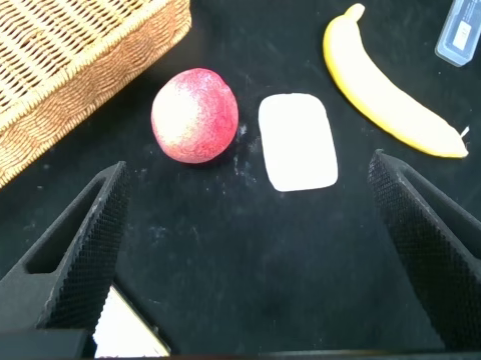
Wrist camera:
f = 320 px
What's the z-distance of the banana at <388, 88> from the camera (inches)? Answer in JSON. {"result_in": 11.4}
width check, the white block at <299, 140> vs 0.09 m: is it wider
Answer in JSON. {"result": false}
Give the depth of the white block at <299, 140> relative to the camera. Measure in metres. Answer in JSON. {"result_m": 0.285}
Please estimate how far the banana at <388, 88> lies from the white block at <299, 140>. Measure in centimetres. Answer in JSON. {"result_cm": 9.4}
